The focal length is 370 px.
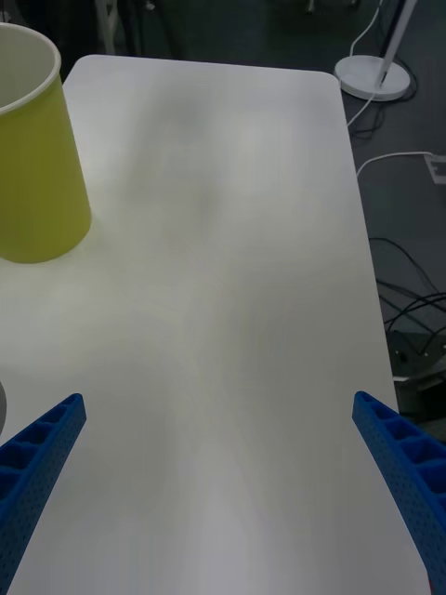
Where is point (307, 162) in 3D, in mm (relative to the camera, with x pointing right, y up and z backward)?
(156, 251, -666)

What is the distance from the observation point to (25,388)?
427 millimetres

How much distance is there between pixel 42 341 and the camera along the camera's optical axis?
0.459m

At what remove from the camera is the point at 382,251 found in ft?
5.055

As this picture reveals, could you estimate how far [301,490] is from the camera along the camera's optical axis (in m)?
0.381

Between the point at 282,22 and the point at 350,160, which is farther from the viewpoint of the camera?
the point at 282,22

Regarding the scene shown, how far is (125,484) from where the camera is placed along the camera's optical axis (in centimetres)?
37.7

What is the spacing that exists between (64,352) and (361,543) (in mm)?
389

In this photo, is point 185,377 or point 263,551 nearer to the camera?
point 263,551

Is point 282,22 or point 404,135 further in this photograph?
point 282,22

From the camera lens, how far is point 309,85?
31.92 inches

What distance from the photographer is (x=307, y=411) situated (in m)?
0.425

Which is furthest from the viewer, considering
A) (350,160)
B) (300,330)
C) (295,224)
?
(350,160)

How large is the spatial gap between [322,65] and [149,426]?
2.659m

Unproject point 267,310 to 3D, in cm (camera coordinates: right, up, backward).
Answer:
(6.2, -1.4, -49.6)

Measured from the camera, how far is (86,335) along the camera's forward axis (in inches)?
18.34

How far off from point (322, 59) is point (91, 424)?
108.60 inches

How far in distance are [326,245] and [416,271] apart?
1128 mm

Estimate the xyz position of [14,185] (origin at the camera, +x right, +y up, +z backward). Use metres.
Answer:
(-0.231, 0.127, -0.404)

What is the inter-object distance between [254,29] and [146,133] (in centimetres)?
255.1

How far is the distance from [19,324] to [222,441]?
0.980 feet

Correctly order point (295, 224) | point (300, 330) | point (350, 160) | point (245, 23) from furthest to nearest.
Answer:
point (245, 23) > point (350, 160) > point (295, 224) > point (300, 330)

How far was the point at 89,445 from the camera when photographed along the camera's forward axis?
396 millimetres
